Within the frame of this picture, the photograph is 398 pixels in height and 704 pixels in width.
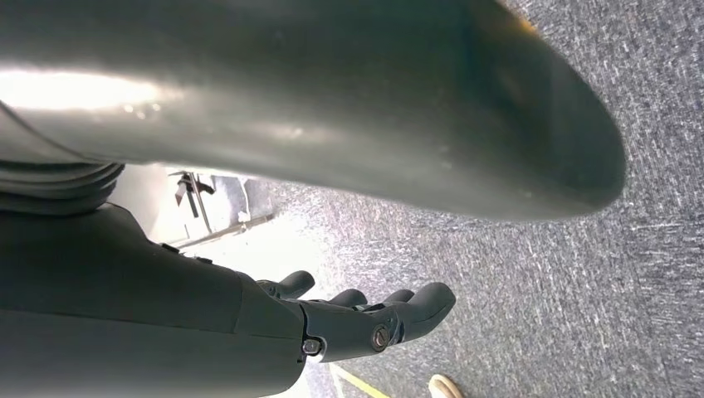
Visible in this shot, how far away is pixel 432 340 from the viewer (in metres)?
1.03

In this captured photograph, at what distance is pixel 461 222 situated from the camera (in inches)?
33.17

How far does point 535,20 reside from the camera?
58.9 centimetres

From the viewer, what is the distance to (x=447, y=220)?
2.884ft
